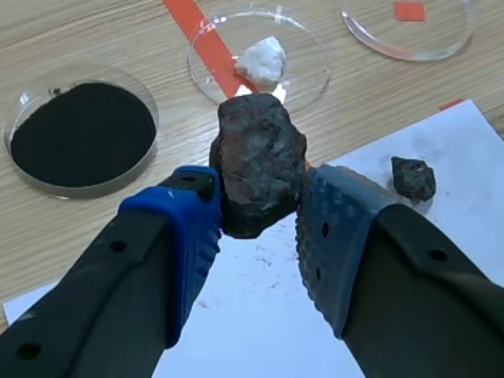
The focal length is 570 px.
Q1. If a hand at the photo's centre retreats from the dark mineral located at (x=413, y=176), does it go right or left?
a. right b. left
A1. b. left

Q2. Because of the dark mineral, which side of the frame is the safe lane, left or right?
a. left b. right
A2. a. left

